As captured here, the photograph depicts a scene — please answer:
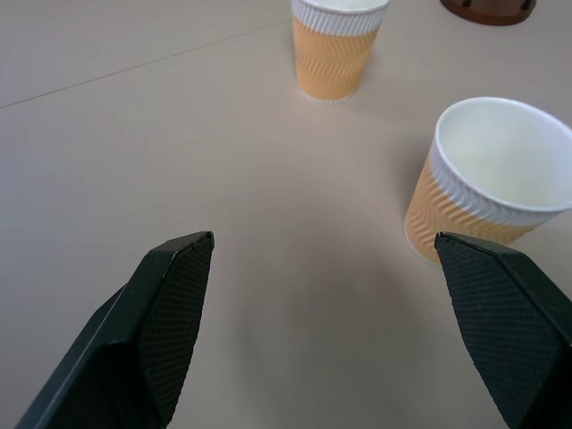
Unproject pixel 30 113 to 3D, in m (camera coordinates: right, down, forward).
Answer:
(-0.201, -0.081, 0.273)

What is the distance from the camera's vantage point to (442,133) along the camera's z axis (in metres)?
0.182

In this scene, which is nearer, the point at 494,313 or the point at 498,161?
the point at 494,313

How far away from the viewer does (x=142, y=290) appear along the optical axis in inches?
2.63

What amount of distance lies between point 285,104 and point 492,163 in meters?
0.159

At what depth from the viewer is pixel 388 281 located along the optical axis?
0.674 ft

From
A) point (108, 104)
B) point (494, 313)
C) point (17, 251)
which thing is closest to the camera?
point (494, 313)

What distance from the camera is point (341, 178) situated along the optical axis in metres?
0.247

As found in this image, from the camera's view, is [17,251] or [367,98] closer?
[17,251]

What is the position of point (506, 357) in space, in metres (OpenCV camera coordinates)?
(0.045, 0.029, 0.071)

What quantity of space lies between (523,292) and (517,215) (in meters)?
0.098

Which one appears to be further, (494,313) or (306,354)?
(306,354)

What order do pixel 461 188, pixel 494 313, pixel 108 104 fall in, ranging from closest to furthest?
pixel 494 313
pixel 461 188
pixel 108 104

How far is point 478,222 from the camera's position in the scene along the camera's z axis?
0.160 m

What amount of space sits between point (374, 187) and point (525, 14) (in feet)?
1.016

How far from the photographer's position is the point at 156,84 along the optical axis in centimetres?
29.5

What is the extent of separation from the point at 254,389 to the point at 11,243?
0.563ft

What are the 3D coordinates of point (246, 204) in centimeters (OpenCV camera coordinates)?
(-2.6, -0.8, 23.1)

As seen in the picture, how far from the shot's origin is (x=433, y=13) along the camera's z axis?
14.85 inches

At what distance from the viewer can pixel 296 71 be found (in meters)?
0.309

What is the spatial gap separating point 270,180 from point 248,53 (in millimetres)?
150

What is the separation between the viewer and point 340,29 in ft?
0.757

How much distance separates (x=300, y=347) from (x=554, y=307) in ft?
0.433
